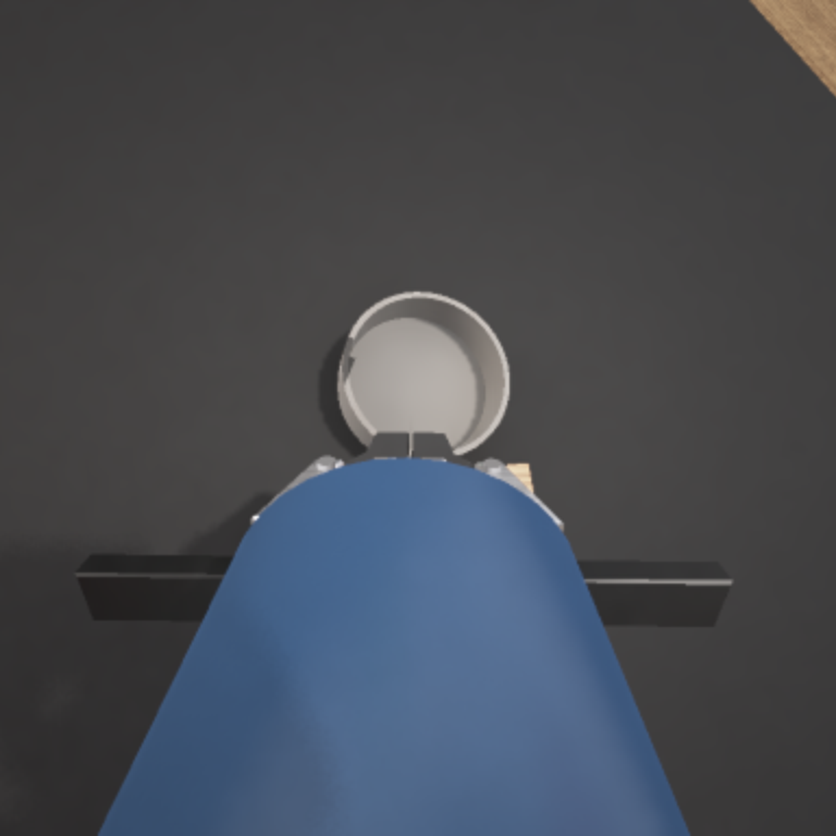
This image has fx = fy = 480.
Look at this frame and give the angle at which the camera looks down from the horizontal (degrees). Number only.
70
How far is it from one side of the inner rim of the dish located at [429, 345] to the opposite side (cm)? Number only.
6
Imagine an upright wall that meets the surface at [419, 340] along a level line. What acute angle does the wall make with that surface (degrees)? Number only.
90
